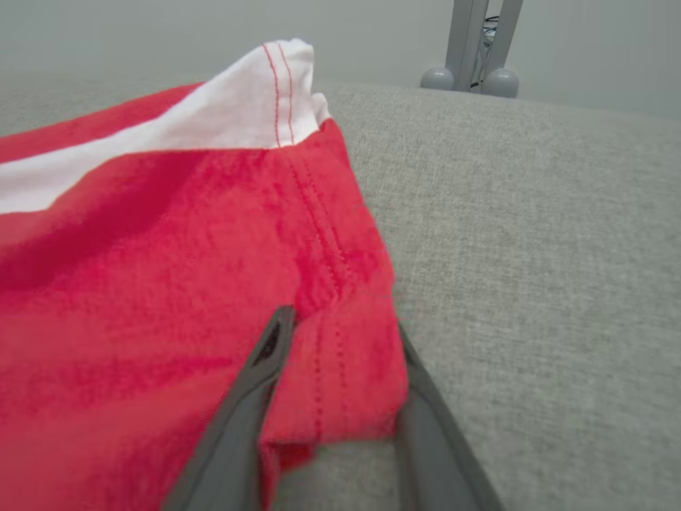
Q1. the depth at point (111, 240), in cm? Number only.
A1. 11.4

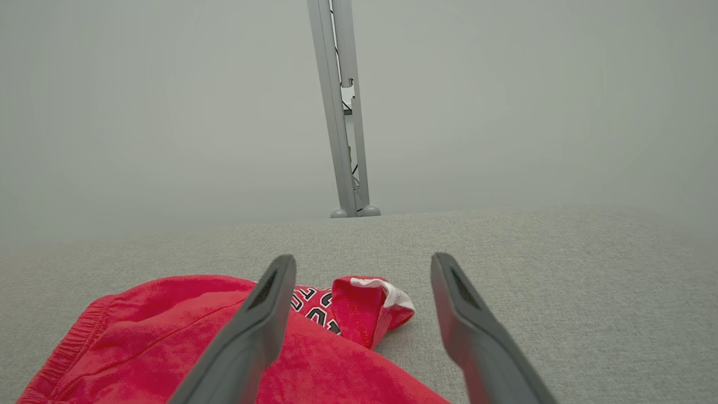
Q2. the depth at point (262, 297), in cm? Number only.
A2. 8.6

